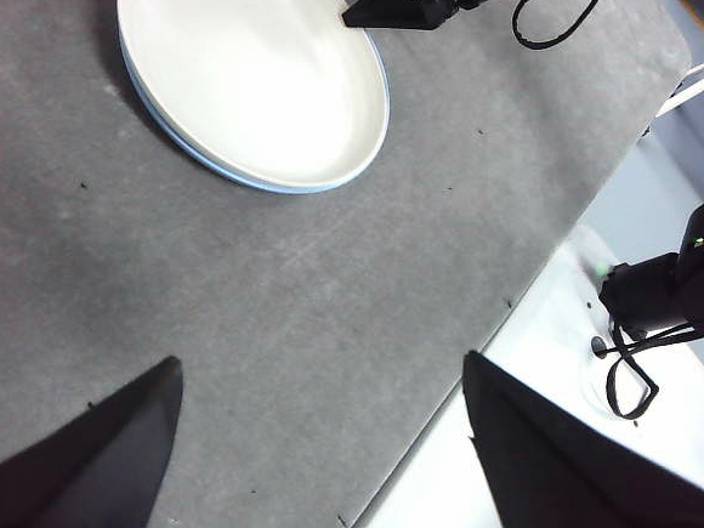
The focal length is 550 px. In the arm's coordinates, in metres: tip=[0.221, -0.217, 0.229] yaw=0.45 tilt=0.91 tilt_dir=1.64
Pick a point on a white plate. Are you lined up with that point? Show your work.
White plate: pixel (247, 63)
Spot straight below the gripper: (158, 452)
Offset right in the image ≈ 0.025 m
Offset up in the image ≈ 0.262 m
Image right, in the arm's axes = (cos(yaw), sin(yaw)) = (cos(0.45), sin(0.45)) = (0.900, 0.435)
Image up, in the arm's axes = (-sin(yaw), cos(yaw)) = (-0.435, 0.900)
Move = offset right · image right + offset up · image up = 0.025 · (0.900, 0.435) + 0.262 · (-0.435, 0.900) = (-0.091, 0.247) m
Target = tip + move = (0.221, -0.217) + (-0.091, 0.247) = (0.130, 0.030) m
Length of the move = √((-0.091)² + 0.247²) = 0.263 m
Lined up (within 0.02 m)? 0.263 ≥ 0.02, so no
